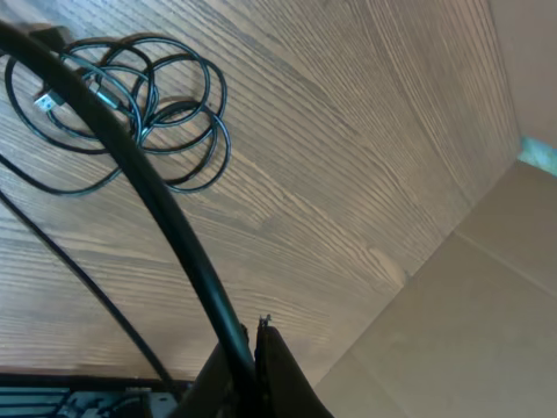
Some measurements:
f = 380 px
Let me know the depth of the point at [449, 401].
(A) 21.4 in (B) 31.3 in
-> (B) 31.3 in
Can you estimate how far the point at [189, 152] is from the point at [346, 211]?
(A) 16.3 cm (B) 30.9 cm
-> (B) 30.9 cm
